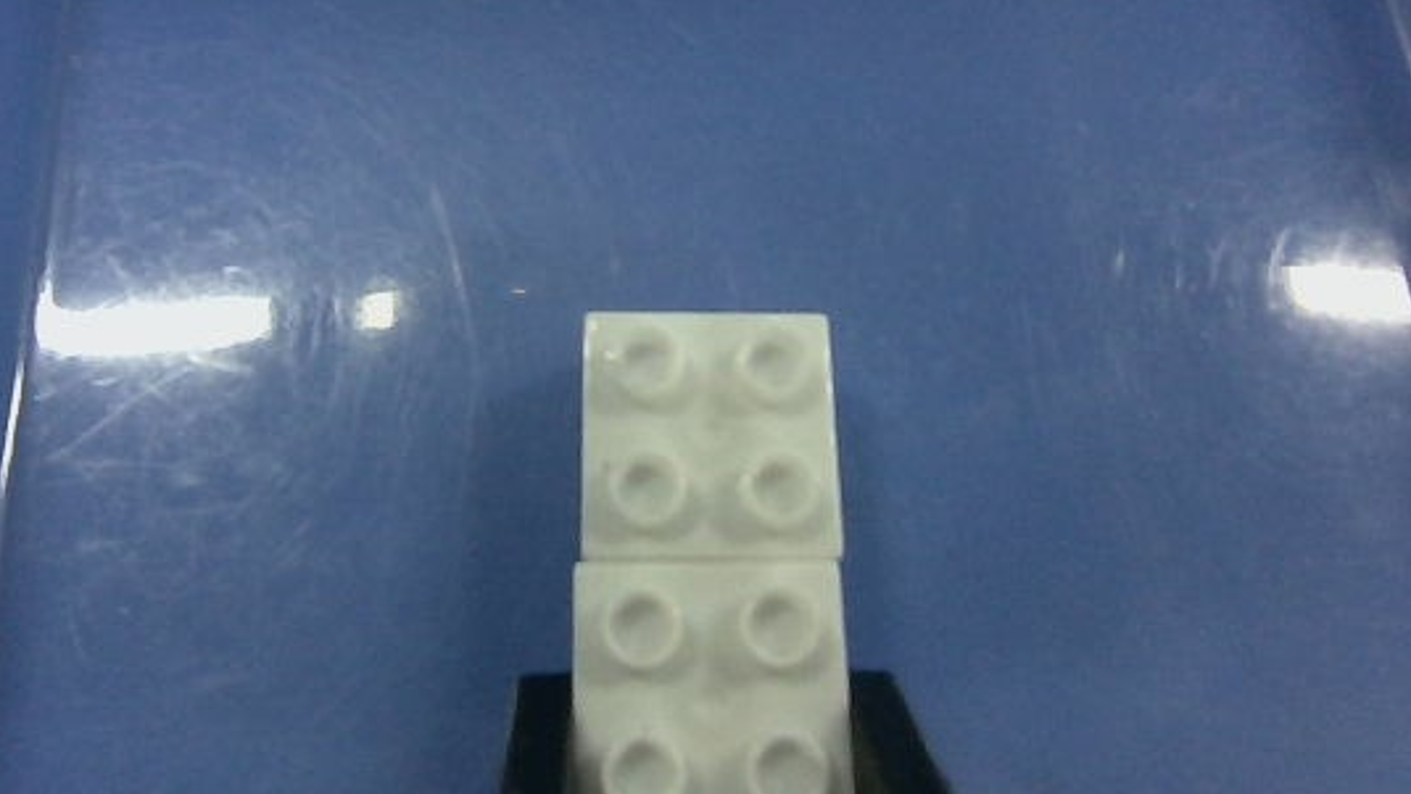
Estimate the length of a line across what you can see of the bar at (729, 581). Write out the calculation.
Physical size ~ 3.2 cm
Edges: (573, 581), (840, 581)
Size in the image = 840 - 573 = 267 px
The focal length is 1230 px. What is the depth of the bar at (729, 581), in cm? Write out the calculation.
Distance = focal length * physical size / size in the image = 1230 * 3.2 / 267 = 14.7 cm
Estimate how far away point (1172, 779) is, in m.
0.159
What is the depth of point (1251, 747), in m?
0.160
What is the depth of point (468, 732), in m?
0.159
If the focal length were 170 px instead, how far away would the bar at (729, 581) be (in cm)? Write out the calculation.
Distance = focal length * physical size / size in the image = 170 * 3.2 / 267 = 2.0 cm
